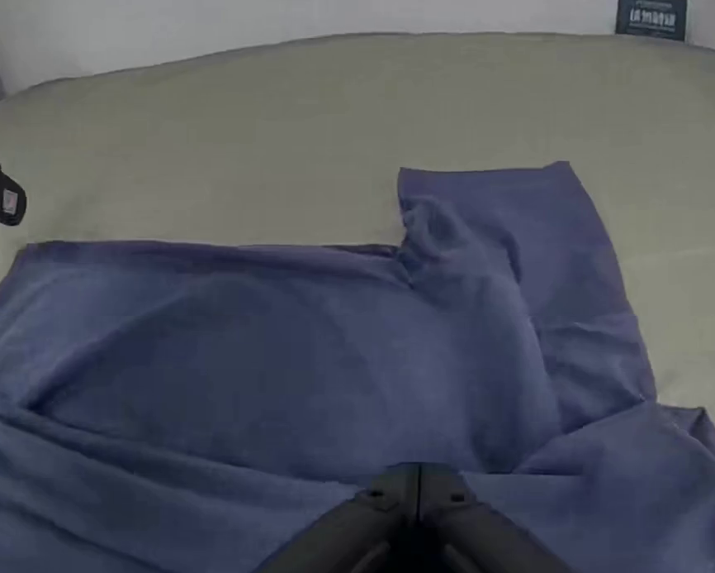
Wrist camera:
closer one (the surface at (x=457, y=453), the surface at (x=174, y=44)) ... the surface at (x=457, y=453)
the surface at (x=457, y=453)–the surface at (x=174, y=44) distance ... 1193 mm
depth to the surface at (x=356, y=71) ... 722 mm
the surface at (x=602, y=85) camera depth ... 580 mm
Euclidean the surface at (x=475, y=21)–the surface at (x=356, y=71) ... 385 mm
